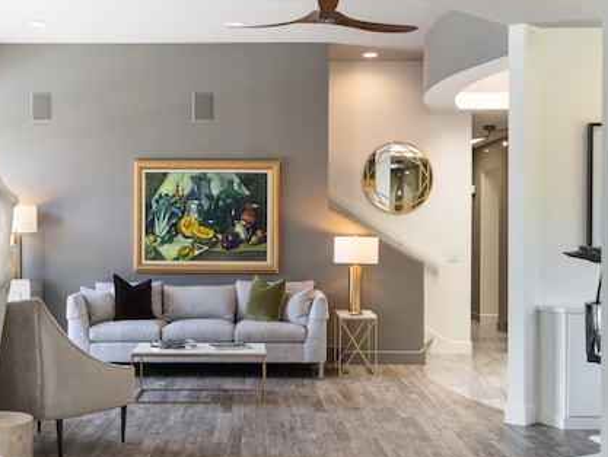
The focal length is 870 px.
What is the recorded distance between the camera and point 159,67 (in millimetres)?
8779

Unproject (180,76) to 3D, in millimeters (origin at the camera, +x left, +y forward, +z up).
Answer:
(1256, 8794, 1538)

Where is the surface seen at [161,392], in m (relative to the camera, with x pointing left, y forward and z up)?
(1.18, 7.13, -1.35)

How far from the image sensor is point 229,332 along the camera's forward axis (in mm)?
7871

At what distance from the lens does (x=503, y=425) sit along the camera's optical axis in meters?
5.95

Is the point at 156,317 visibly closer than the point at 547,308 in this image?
No

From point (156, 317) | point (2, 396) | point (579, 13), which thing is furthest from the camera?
point (156, 317)

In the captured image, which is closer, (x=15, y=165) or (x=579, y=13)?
(x=579, y=13)

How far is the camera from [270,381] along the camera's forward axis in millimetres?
7760

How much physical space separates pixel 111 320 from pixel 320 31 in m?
3.35

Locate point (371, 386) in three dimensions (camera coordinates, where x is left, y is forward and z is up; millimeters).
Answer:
(-572, 7550, -1351)

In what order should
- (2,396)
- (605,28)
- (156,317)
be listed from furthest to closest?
1. (156,317)
2. (2,396)
3. (605,28)

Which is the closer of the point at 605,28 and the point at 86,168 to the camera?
the point at 605,28

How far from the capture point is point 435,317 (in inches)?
388

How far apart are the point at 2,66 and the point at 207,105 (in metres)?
2.14

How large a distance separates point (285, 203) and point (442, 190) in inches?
78.0

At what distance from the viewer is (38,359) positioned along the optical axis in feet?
15.6

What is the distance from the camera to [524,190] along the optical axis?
236 inches

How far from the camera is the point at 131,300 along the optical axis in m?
8.06

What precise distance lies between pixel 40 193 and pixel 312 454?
4791 millimetres

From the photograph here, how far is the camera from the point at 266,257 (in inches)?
345

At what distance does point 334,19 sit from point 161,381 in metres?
3.48

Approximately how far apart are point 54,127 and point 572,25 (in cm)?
511
